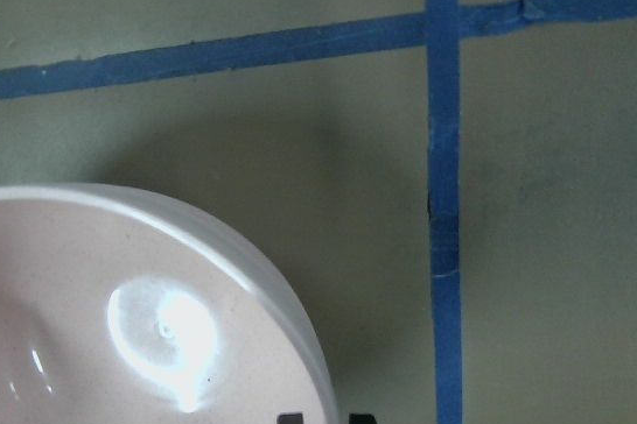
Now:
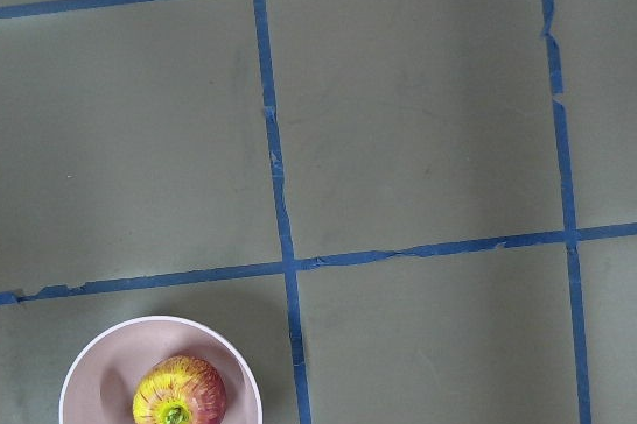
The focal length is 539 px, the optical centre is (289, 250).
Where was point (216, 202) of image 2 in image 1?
out of view
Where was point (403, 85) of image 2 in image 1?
out of view
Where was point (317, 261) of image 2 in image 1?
[525, 10]
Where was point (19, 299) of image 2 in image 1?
out of view
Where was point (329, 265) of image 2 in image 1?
[556, 20]
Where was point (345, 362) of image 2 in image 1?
[562, 276]
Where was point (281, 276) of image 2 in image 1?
[419, 55]
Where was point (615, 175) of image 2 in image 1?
out of view
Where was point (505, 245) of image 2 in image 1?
out of view
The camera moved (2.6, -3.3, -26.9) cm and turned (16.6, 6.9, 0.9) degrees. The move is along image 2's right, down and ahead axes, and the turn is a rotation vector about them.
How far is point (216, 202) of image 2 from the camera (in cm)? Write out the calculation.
Same point in image 1: out of view, so can't triangulate
Depth by eye ≈ 45.3 cm
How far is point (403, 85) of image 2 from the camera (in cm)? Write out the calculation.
Same point in image 1: out of view, so can't triangulate
Depth by eye ≈ 44.6 cm
